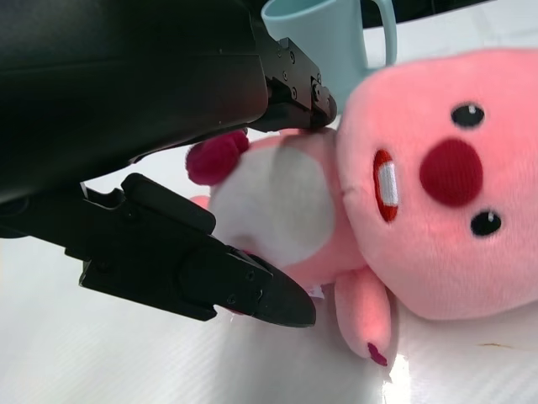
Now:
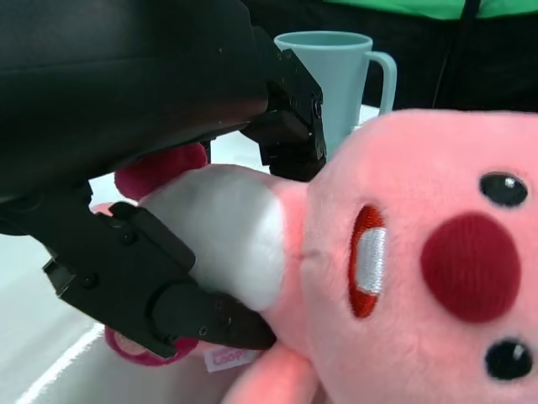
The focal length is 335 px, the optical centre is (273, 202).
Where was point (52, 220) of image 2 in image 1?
on the gripper
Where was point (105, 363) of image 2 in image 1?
[260, 345]
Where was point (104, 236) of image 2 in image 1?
on the gripper
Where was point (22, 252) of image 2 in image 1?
hidden
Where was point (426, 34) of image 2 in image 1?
out of view
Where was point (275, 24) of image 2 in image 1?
out of view
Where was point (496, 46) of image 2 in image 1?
out of view
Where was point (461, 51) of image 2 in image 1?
out of view
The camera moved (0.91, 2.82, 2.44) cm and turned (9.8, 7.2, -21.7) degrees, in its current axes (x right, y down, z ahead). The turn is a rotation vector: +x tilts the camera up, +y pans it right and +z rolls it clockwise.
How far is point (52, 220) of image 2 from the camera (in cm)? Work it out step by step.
In image 1: it moves with the camera, so can't triangulate
Depth by eye ≈ 6.5 cm
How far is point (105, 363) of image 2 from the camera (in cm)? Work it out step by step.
In image 1: (260, 345)
Lens distortion: small
With the camera's turn undone = (260, 345) rotated by (-9.8, -7.2, 21.7) degrees = (145, 396)
Parallax in x = 145 − 105 = 40 px
Pixels from centre = 145 − 273 = -128 px
Depth = (focal length × move right − pixels from centre × move ahead) / parallax = (335 × 0.91 − (-128) × 2.44) / 40 = (304.85 − (-312.32)) / 40 = 617.17 / 40 = 15.4 cm
